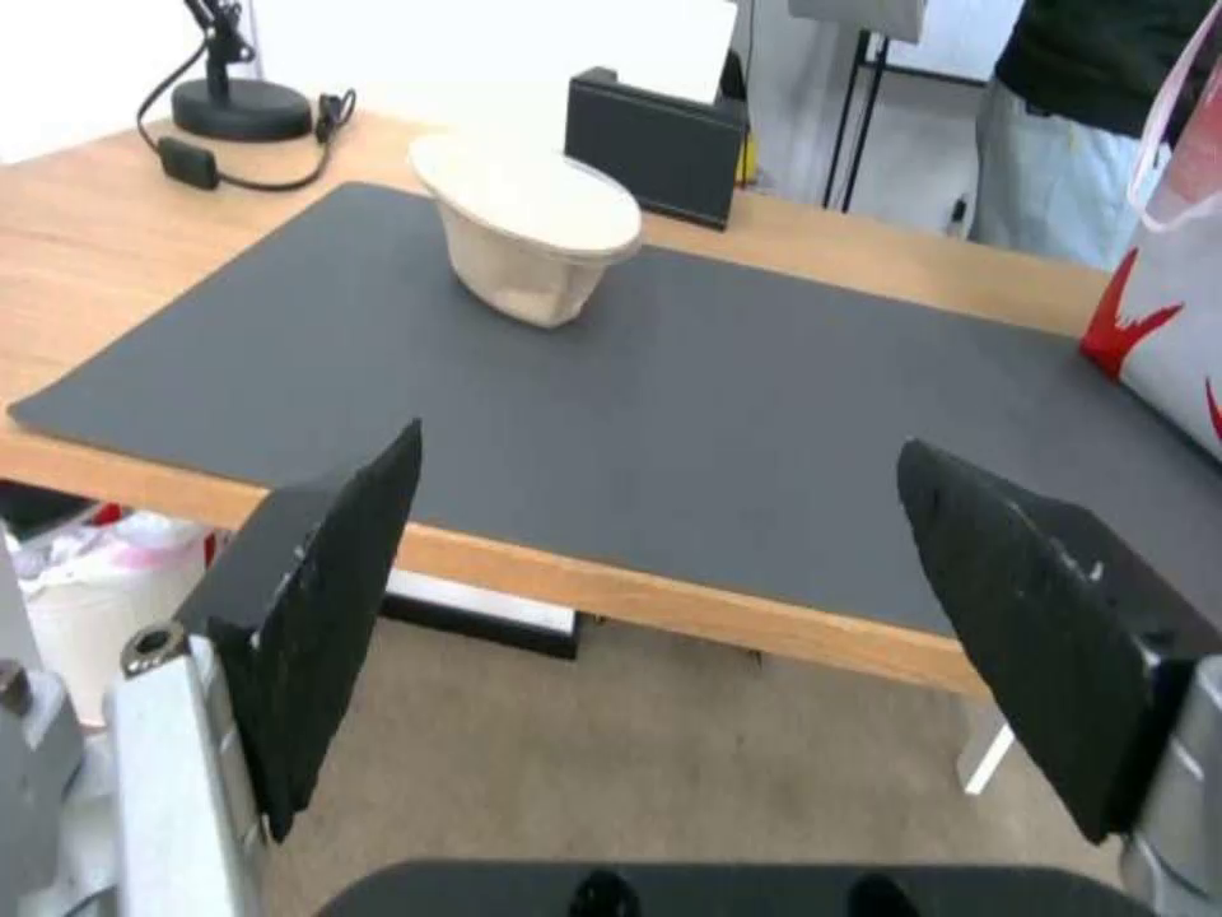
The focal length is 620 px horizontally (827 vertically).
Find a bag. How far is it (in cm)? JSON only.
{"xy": [1156, 326], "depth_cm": 50.1}
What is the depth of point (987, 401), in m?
0.497
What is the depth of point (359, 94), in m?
0.882
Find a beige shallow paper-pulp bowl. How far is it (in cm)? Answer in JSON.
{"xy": [516, 243], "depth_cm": 41.6}
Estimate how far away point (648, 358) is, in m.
0.466
